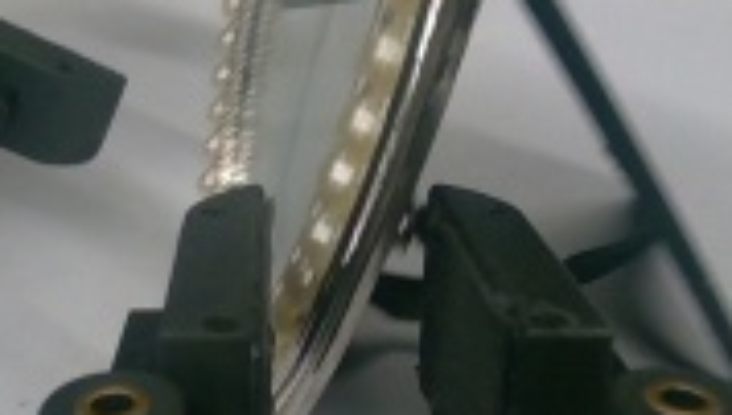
Q1. What distance separates the spot at pixel column 10, row 367 from the camera, in centimetres?
A1. 19.4 centimetres

Q2. Distance of the spot at pixel column 701, row 14 from the lens, in centimetres?
A2. 28.0 centimetres

Q3. Which of the spot at pixel column 717, row 137 and the spot at pixel column 96, row 396 is the camera farther from?
A3. The spot at pixel column 717, row 137

Q4. Between the spot at pixel column 516, row 260 and the spot at pixel column 51, row 359, how much farther out is the latter, in centimetres?
A4. 10.8 centimetres

